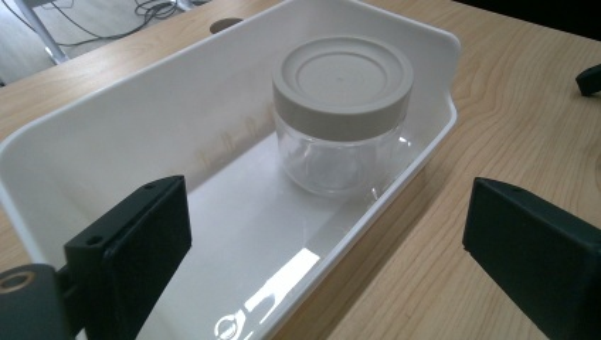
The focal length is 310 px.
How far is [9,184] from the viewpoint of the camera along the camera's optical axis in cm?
13.0

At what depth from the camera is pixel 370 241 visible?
0.205 metres

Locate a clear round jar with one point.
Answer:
(340, 150)

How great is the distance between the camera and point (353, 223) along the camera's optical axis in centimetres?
21.3

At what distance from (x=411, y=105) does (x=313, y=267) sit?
14.0 cm

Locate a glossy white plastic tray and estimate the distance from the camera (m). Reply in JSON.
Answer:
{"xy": [214, 119], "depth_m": 0.230}

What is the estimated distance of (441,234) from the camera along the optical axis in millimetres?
206

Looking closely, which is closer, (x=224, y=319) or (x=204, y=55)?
(x=224, y=319)

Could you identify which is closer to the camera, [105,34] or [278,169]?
[278,169]

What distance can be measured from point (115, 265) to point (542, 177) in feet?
0.920

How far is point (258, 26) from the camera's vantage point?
0.714 feet

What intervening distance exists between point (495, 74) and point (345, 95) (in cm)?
24.0

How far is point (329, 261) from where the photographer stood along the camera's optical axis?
0.470 ft

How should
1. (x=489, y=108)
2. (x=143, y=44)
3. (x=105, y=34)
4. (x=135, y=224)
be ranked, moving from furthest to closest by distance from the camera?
(x=105, y=34), (x=143, y=44), (x=489, y=108), (x=135, y=224)

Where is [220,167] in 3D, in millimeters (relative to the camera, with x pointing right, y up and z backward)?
(-64, 2, -246)

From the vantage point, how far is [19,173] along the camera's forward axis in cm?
14.2

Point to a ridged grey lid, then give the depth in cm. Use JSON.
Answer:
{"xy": [343, 78], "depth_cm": 17.7}

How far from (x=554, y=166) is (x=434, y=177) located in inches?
3.80

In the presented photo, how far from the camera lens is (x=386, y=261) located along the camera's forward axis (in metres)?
0.196

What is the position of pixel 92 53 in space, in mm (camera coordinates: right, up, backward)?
(-256, 145, -376)
